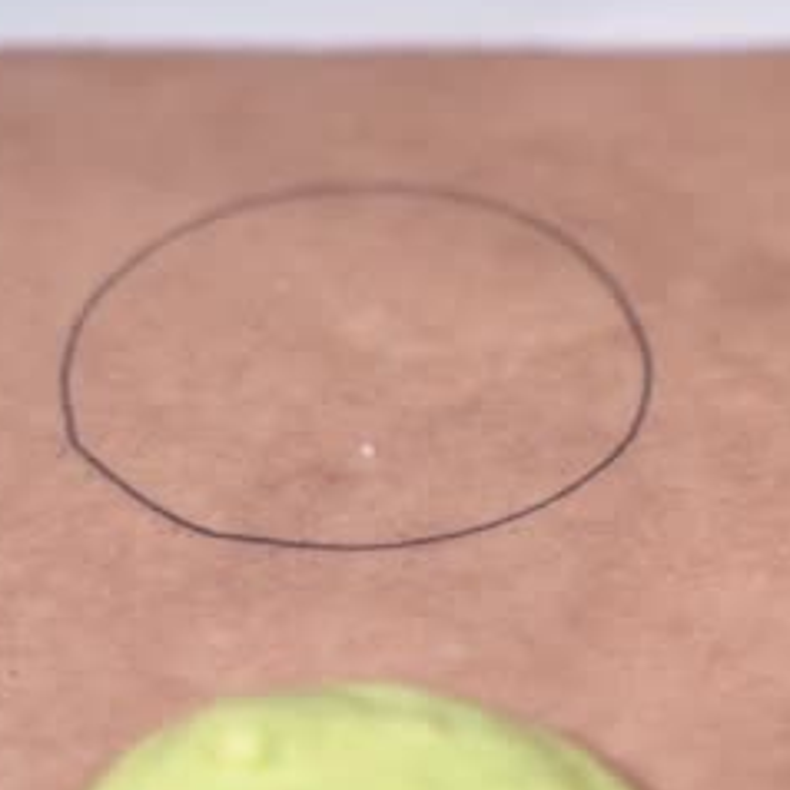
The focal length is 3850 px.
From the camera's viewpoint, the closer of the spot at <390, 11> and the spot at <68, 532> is the spot at <68, 532>.
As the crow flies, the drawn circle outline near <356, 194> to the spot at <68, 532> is 3.7 centimeters.
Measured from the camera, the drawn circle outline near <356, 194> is 26.4 centimeters away.
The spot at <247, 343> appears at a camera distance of 25.2 centimeters.
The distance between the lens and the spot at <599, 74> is 27.6 centimeters.
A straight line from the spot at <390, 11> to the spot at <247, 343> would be 3.9 centimeters long.
